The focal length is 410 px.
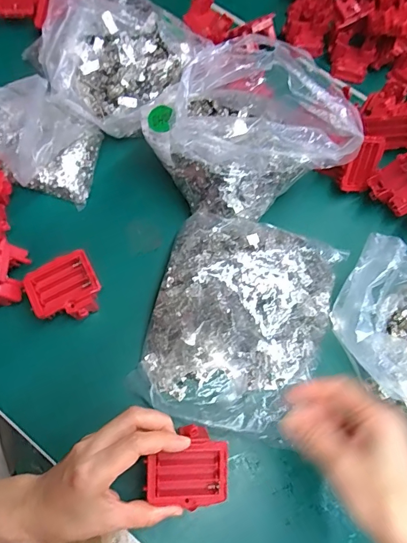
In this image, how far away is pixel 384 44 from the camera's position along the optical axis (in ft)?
1.91

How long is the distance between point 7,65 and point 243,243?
1.346ft

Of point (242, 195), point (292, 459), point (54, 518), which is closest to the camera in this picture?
point (54, 518)

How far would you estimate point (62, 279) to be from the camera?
40.3 cm

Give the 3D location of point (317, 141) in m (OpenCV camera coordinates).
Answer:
(0.113, -0.130, 0.406)

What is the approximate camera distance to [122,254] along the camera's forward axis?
1.503 feet

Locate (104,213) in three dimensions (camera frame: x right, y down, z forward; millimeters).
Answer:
(-115, -67, 476)

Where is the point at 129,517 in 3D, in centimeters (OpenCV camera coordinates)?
(-5.8, 19.2, 31.8)

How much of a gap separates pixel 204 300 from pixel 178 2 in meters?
0.56

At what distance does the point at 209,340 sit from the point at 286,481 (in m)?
0.15

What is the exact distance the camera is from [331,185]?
52.4 cm

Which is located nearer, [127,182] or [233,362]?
[233,362]

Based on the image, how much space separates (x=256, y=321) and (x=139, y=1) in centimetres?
42.1

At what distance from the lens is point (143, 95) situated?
1.713 feet

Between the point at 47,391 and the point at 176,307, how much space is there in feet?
0.49

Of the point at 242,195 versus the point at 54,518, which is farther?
the point at 242,195

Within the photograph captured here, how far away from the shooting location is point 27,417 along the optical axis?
0.39m

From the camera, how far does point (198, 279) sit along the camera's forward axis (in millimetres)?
406

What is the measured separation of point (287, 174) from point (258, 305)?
0.494ft

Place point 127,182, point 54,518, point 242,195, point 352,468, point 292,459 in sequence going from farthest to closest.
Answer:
point 127,182
point 242,195
point 292,459
point 54,518
point 352,468

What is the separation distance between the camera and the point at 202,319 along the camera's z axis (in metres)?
0.41

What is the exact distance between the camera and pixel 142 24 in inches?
19.82

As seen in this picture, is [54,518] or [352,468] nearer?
[352,468]
